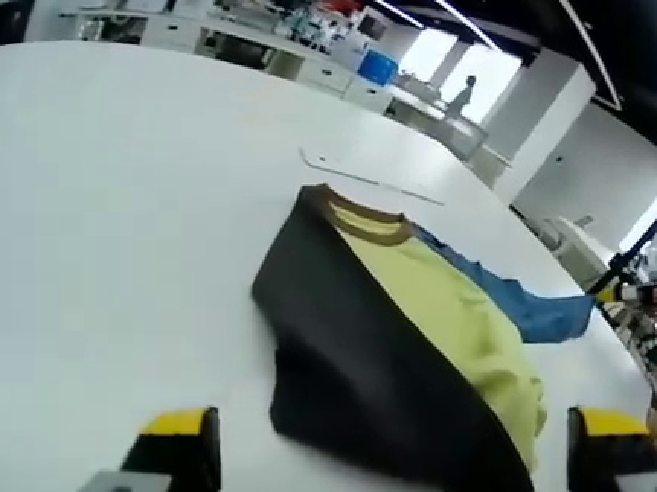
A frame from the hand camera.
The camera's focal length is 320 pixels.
Input: In three-dimensional space, how far apart are the spot at pixel (602,463) and the spot at pixel (173,130)? I need it in millimetres. No need to be exact. Tell me briefly.
Output: ~481 mm
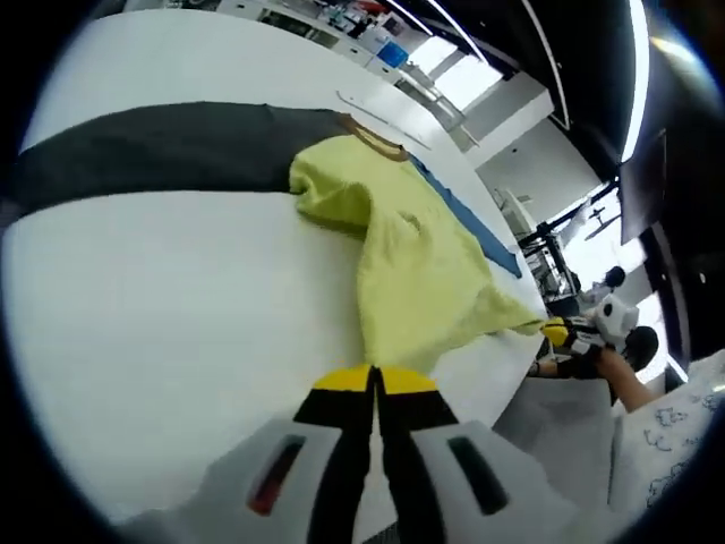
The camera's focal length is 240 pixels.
Input: In three-dimensional space, how far apart are the spot at pixel (292,100) and the spot at pixel (467,70)? I need it in millimetres. No need to be exact. Tell me briefly.
Output: ~6363 mm
